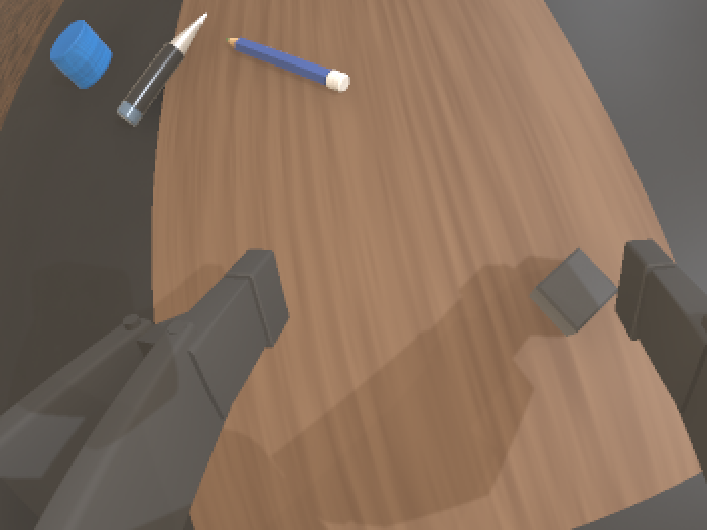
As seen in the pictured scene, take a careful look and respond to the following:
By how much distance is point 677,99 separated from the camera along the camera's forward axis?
0.500 ft

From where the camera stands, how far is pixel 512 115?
173 mm

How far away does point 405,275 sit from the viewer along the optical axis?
0.557 ft

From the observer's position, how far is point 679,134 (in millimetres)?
149

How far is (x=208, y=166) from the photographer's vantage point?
212mm

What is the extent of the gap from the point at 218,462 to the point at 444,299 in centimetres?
12.5

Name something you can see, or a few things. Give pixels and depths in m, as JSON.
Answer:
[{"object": "pencil", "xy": [293, 63], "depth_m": 0.204}, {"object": "cylinder", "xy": [81, 55], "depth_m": 0.248}, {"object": "block", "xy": [573, 293], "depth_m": 0.129}, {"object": "marker", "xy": [158, 75], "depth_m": 0.229}]

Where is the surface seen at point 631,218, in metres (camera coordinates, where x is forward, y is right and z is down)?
(0.147, 0.114, -0.016)

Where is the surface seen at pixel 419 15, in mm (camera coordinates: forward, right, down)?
(202, 31, -136)

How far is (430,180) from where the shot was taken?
0.579ft

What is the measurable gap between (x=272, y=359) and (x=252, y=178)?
0.085m

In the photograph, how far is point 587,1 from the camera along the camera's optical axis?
17.9 centimetres

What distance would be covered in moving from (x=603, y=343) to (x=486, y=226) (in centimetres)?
6.7

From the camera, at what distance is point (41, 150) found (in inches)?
10.80
